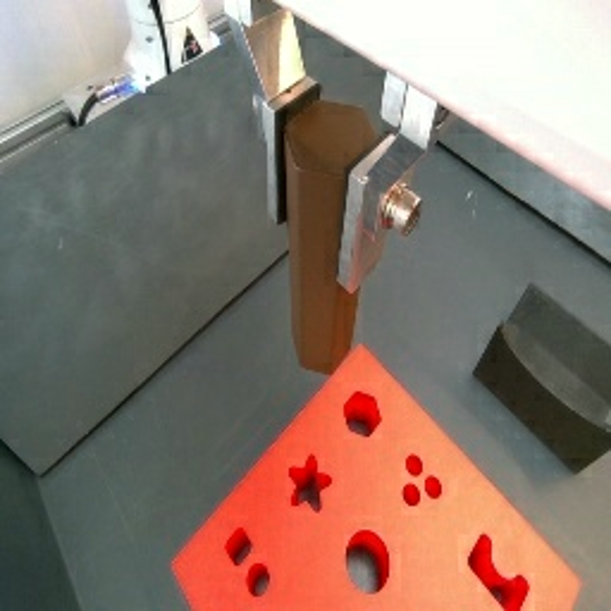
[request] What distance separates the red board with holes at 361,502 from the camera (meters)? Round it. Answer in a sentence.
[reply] The camera's distance to the red board with holes at 361,502 comes out to 0.32 m.
